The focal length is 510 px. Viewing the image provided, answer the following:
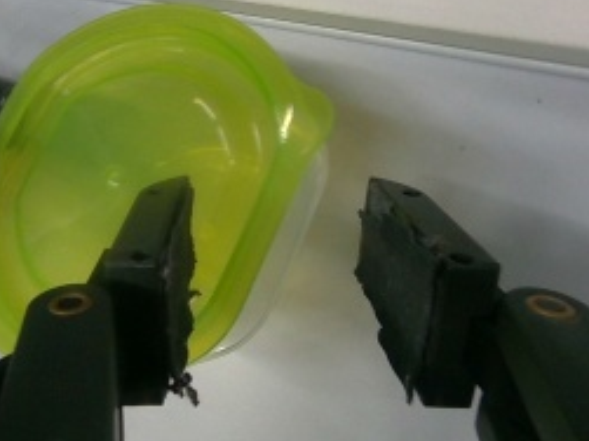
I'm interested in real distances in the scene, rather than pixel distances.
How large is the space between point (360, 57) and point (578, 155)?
76 millimetres

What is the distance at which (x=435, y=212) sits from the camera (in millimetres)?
93

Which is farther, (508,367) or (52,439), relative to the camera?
(508,367)

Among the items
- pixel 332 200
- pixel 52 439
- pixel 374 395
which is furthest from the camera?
pixel 332 200

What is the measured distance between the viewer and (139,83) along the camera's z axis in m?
0.14

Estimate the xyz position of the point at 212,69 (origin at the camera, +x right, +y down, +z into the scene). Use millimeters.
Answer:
(-22, -40, 132)

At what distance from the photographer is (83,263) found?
4.77 inches

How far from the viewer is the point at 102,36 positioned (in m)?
0.14

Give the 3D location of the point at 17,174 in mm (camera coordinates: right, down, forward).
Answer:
(-84, -14, 144)

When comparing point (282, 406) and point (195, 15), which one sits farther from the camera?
point (282, 406)

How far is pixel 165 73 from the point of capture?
13.7 centimetres

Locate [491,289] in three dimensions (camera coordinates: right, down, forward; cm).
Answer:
(2.7, 1.0, 7.6)

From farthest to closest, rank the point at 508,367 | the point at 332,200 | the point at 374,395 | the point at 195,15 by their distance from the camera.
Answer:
the point at 332,200
the point at 374,395
the point at 195,15
the point at 508,367

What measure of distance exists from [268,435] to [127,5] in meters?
0.20

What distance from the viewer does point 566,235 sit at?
15.2 cm

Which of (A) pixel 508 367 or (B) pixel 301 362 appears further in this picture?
(B) pixel 301 362

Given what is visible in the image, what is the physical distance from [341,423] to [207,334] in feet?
0.27

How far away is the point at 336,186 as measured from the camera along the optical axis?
0.17 m

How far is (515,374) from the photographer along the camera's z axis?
2.65 inches

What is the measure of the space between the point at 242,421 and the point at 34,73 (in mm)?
126

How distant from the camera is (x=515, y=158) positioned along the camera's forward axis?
0.16 meters

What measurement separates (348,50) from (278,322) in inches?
3.98

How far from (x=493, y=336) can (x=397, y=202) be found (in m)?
0.03
